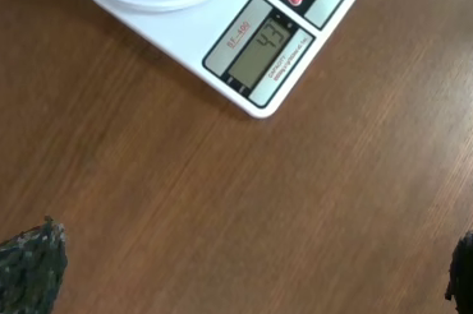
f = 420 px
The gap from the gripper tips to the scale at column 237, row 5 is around 23 centimeters.
